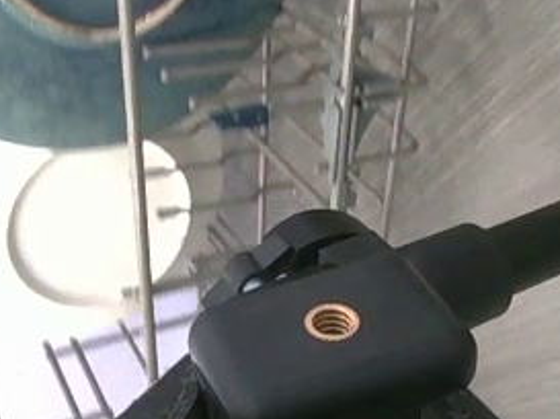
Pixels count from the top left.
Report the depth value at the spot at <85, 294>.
Around 49.8 cm.
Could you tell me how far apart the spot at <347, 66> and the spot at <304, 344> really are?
It comes to 19.1 cm.
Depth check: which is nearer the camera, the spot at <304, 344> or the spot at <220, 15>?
The closer one is the spot at <304, 344>.
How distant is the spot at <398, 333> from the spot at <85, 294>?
Roughly 40.1 cm.
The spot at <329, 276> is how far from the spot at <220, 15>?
Around 26.7 cm.
